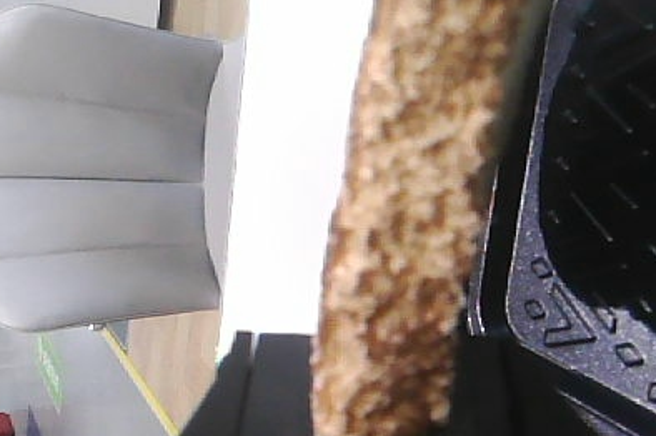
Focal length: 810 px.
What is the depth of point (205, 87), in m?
1.359
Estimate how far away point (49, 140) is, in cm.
129.5
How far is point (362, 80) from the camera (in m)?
0.080
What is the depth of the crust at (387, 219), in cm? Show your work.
Actual size ≈ 1.5 cm
Edge pixels: (334, 207), (480, 242)
Apparent size = √((480 − 334)² + (242 − 207)²) = 150 px
Depth = focal length × actual size / apparent size = 810 × 1.5 / 150 = 8.1 cm
